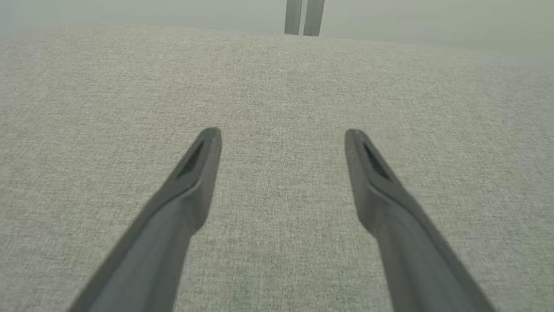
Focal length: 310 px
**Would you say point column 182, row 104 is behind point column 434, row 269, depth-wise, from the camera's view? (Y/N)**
Y

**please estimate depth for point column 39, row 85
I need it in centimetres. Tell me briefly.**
Roughly 26.9 cm from the viewpoint.

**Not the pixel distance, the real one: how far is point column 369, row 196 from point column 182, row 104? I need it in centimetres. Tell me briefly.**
About 20.8 cm.

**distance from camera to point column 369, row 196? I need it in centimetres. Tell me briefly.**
Roughly 8.3 cm from the viewpoint.

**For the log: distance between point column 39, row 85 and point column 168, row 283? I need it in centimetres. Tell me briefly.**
29.2 cm

